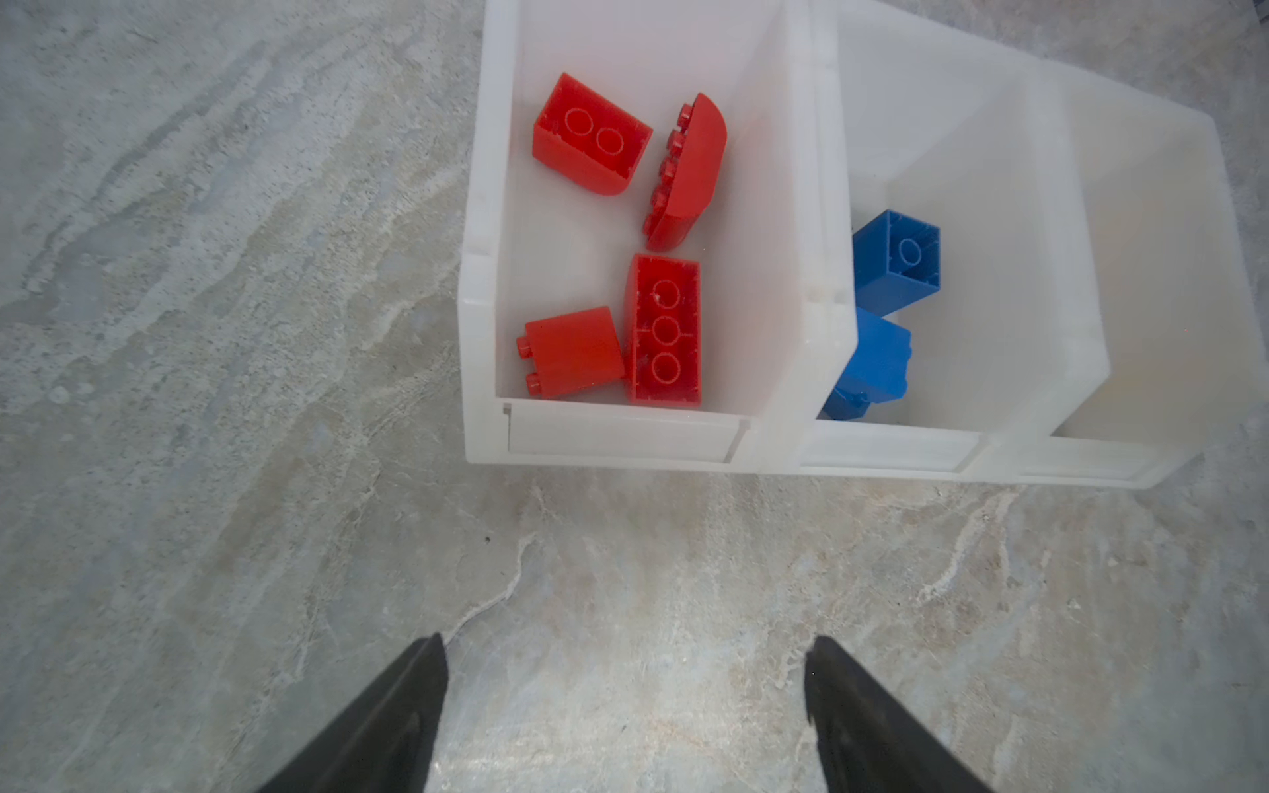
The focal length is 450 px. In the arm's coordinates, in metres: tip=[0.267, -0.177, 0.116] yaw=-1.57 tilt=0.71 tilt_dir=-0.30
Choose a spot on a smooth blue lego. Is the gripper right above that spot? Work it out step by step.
Smooth blue lego: at (896, 243)
Going straight down, the gripper lands at: (568, 576)
Gap right in the image: about 0.148 m
Gap up in the image: about 0.143 m
Image right, in the arm's axes = (cos(yaw), sin(yaw)) = (cos(-1.57), sin(-1.57)) = (0.001, -1.000)
Image up, in the arm's axes = (-sin(yaw), cos(yaw)) = (1.000, 0.001)
Move = gap right * image right + gap up * image up = 0.148 * (0.001, -1.000) + 0.143 * (1.000, 0.001) = (0.143, -0.148) m
New position = tip + move = (0.267, -0.177) + (0.143, -0.148) = (0.410, -0.325) m
Length of the move = sqrt(0.143^2 + (-0.148)^2) = 0.206 m
Lined up (within 0.02 m)? 0.206 >= 0.02, so no
